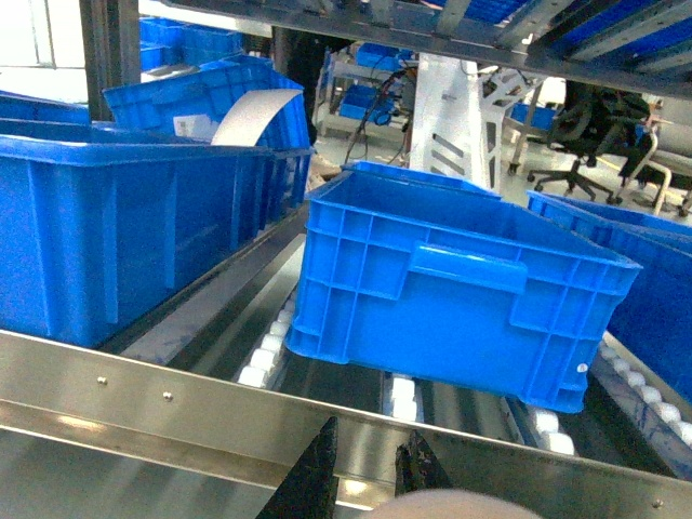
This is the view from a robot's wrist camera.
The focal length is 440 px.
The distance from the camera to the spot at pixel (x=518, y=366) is 43.5 cm.
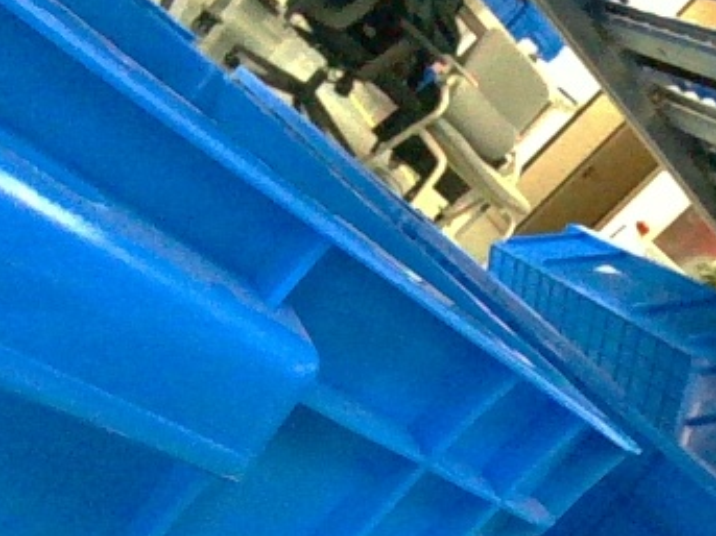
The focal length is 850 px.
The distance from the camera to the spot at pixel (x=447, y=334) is 16.2 cm.
